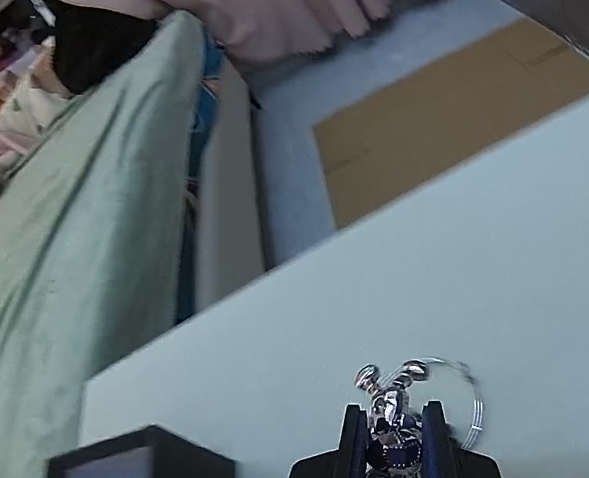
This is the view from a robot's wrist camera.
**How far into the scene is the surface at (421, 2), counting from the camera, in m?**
1.528 meters from the camera.

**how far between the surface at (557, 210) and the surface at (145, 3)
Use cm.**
143.6 centimeters or so.

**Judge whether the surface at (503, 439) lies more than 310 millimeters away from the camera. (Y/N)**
N

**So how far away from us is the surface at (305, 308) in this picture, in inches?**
10.6 inches.

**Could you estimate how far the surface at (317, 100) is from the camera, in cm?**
Estimated at 145.0 centimeters.

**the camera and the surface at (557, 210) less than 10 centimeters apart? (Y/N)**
N

